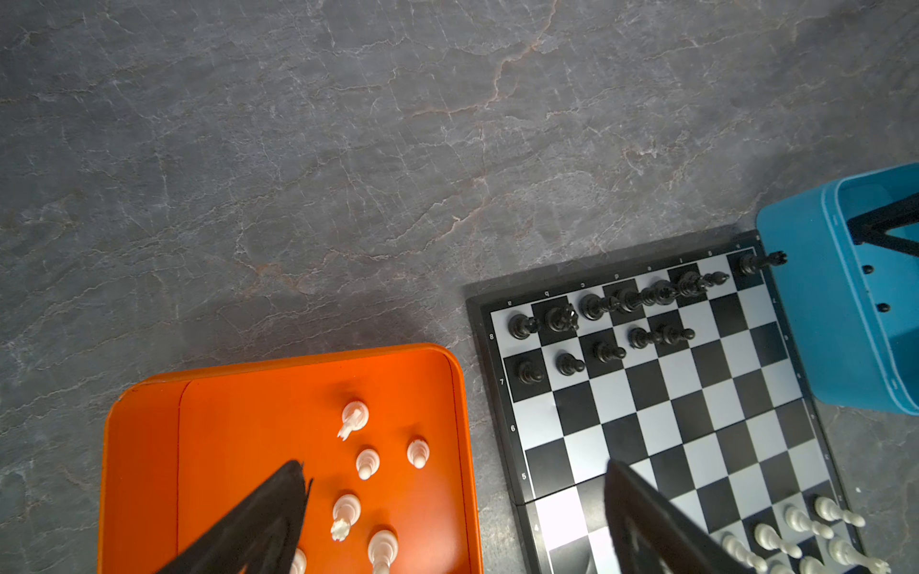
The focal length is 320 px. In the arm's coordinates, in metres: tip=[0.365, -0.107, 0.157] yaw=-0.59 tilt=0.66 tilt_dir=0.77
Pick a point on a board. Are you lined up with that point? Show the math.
Board: at (700, 409)
Where the gripper would land if lowered vertically: (421, 404)
Error right in the picture: about 0.223 m
Error up in the picture: about -0.008 m
Picture right, in the arm's axes = (cos(yaw), sin(yaw)) = (cos(-0.59), sin(-0.59)) = (0.831, -0.556)
Picture up, in the arm's axes = (-sin(yaw), cos(yaw)) = (0.556, 0.831)
Move = error right * picture right + error up * picture up = 0.223 * (0.831, -0.556) + (-0.008) * (0.556, 0.831) = (0.181, -0.131) m
Target = tip + move = (0.365, -0.107) + (0.181, -0.131) = (0.546, -0.238) m
Distance to move = sqrt(0.181^2 + (-0.131)^2) = 0.223 m
Lined up (within 0.02 m)? 0.223 >= 0.02, so no
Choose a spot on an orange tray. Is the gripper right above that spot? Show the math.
Orange tray: at (206, 429)
Where the gripper would land if lowered vertically: (421, 404)
Error right in the picture: about -0.142 m
Error up in the picture: about -0.011 m
Picture right, in the arm's axes = (cos(yaw), sin(yaw)) = (cos(-0.59), sin(-0.59)) = (0.831, -0.556)
Picture up, in the arm's axes = (-sin(yaw), cos(yaw)) = (0.556, 0.831)
Move = error right * picture right + error up * picture up = -0.142 * (0.831, -0.556) + (-0.011) * (0.556, 0.831) = (-0.124, 0.070) m
Target = tip + move = (0.365, -0.107) + (-0.124, 0.070) = (0.241, -0.037) m
Distance to move = sqrt((-0.124)^2 + 0.070^2) = 0.142 m
Lined up (within 0.02 m)? 0.142 >= 0.02, so no
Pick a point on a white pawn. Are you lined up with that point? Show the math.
White pawn: at (767, 536)
Where the gripper would land if lowered vertically: (421, 404)
Error right in the picture: about 0.266 m
Error up in the picture: about -0.097 m
Picture right, in the arm's axes = (cos(yaw), sin(yaw)) = (cos(-0.59), sin(-0.59)) = (0.831, -0.556)
Picture up, in the arm's axes = (-sin(yaw), cos(yaw)) = (0.556, 0.831)
Move = error right * picture right + error up * picture up = 0.266 * (0.831, -0.556) + (-0.097) * (0.556, 0.831) = (0.167, -0.229) m
Target = tip + move = (0.365, -0.107) + (0.167, -0.229) = (0.532, -0.336) m
Distance to move = sqrt(0.167^2 + (-0.229)^2) = 0.283 m
Lined up (within 0.02 m)? 0.283 >= 0.02, so no
